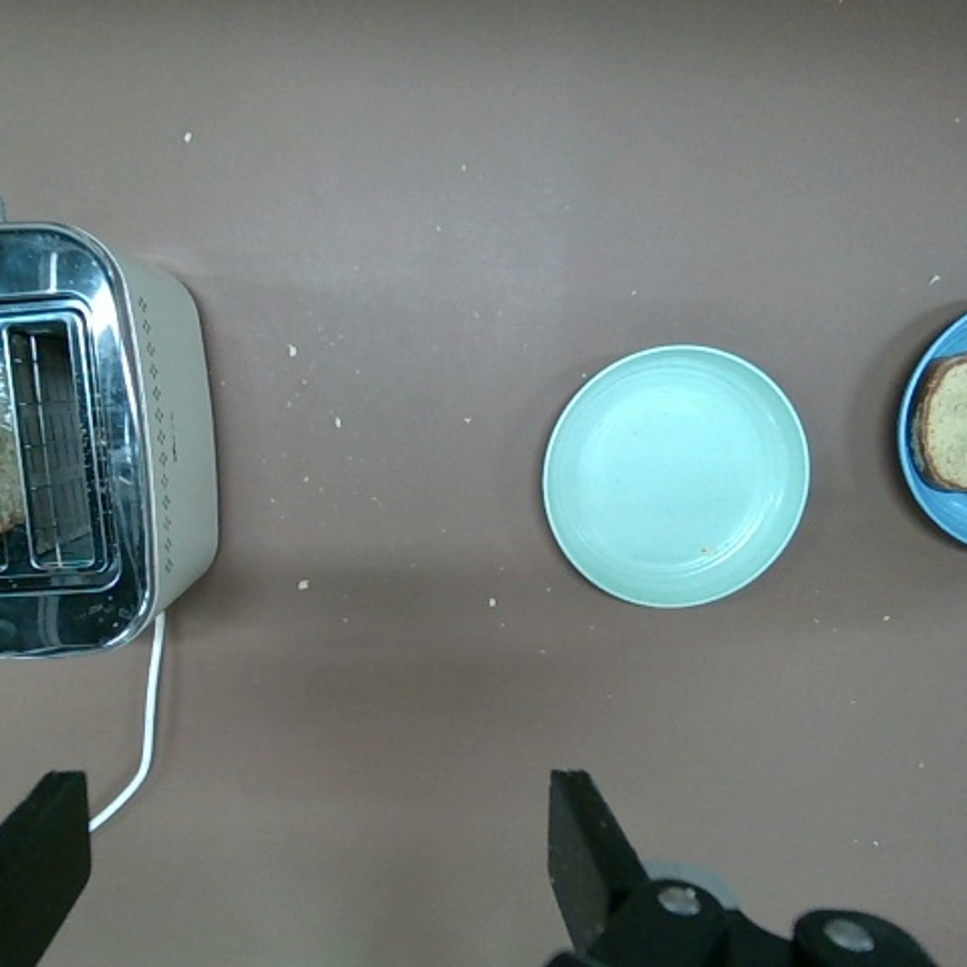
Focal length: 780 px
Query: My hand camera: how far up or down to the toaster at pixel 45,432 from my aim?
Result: 7.1 centimeters up.
